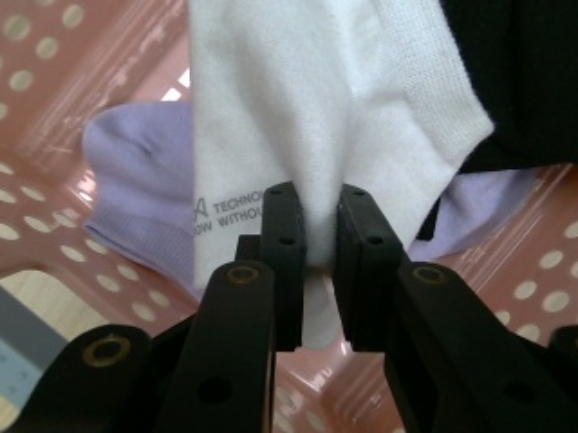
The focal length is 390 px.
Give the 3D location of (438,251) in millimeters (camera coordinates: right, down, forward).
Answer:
(63, 15, 166)

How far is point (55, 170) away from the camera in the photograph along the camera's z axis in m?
0.163

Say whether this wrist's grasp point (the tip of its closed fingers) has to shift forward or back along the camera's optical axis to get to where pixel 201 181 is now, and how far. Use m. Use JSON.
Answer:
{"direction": "forward", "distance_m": 0.022}

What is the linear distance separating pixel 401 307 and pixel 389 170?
0.074 m

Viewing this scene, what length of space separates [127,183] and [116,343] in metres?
0.108

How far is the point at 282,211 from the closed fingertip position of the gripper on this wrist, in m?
0.018

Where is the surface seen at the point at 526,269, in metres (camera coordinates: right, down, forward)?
(0.095, 0.021, 0.156)

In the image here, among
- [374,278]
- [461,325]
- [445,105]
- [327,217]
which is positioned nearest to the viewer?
[461,325]

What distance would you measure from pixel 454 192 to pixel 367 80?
62mm

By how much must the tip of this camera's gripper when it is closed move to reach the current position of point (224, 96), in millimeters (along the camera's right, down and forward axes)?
(-29, -39, 10)

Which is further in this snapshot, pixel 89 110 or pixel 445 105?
pixel 89 110

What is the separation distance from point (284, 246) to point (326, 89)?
5.2cm

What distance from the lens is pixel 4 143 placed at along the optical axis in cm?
15.3

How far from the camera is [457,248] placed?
0.548 ft

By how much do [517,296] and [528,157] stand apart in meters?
0.053

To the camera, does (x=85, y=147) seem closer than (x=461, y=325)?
No

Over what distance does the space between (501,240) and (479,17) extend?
0.296ft

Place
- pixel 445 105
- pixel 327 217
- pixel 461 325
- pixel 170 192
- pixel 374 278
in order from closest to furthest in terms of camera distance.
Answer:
pixel 461 325, pixel 374 278, pixel 327 217, pixel 445 105, pixel 170 192

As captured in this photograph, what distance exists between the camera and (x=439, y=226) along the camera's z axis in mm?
163

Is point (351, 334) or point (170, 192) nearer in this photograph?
point (351, 334)

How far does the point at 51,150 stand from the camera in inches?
6.41

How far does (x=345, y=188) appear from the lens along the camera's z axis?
11.5 cm

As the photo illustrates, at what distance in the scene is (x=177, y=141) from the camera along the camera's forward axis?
16.0cm

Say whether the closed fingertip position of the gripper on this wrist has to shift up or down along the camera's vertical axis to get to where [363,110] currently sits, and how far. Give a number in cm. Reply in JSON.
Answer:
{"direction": "up", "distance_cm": 3.7}

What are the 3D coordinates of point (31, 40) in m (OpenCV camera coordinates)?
(-0.089, -0.061, 0.134)

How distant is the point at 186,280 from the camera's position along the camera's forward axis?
15.9 centimetres

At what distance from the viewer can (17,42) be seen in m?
0.130
